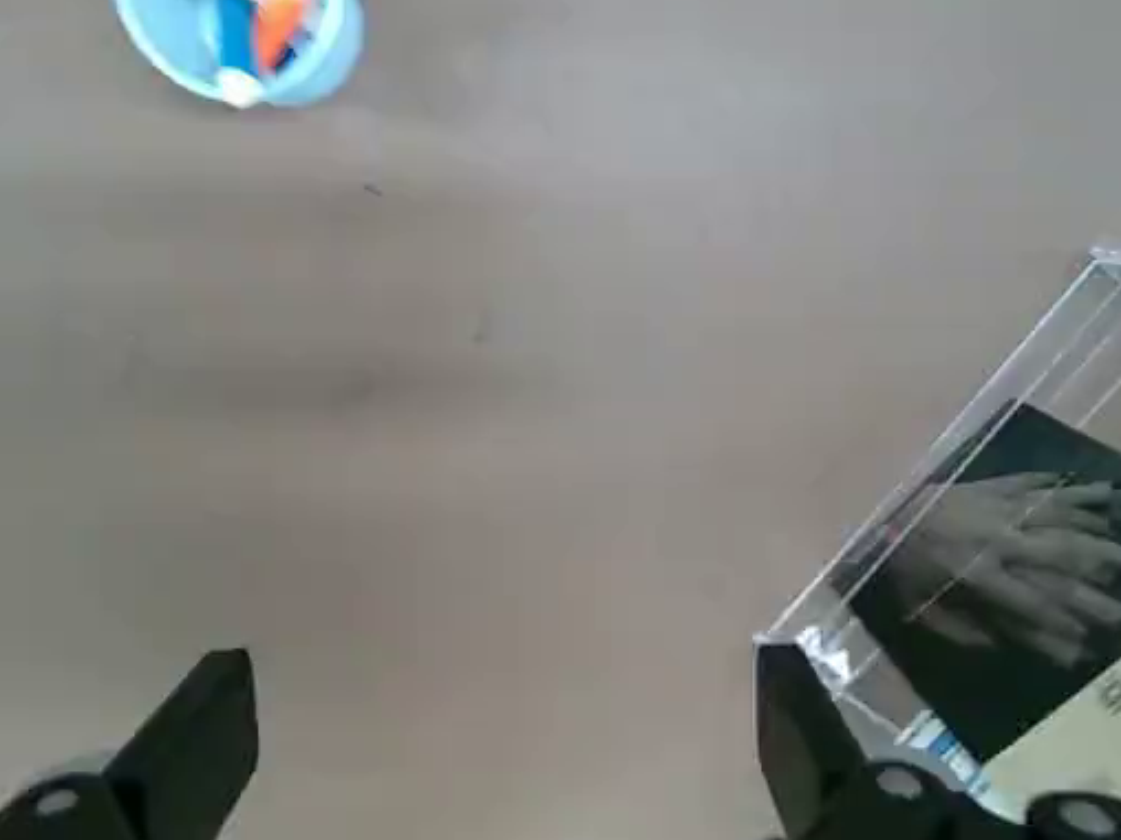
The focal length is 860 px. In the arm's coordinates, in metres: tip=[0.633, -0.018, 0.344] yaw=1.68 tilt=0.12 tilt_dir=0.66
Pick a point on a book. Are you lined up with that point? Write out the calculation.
Book: pixel (1055, 569)
Where the gripper would land: (510, 320)
Error right in the picture ≈ 0.270 m
Error up in the picture ≈ -0.114 m
Picture right, in the arm's axes = (cos(yaw), sin(yaw)) = (cos(1.68), sin(1.68)) = (-0.109, 0.994)
Picture up, in the arm's axes = (-sin(yaw), cos(yaw)) = (-0.994, -0.109)
Move = error right × picture right + error up × picture up = 0.270 × (-0.109, 0.994) + (-0.114) × (-0.994, -0.109) = (0.084, 0.281) m
Goal = tip + move = (0.633, -0.018) + (0.084, 0.281) = (0.717, 0.263) m
Distance to move = √(0.084² + 0.281²) = 0.293 m
Lined up (within 0.02 m)? 0.293 ≥ 0.02, so no
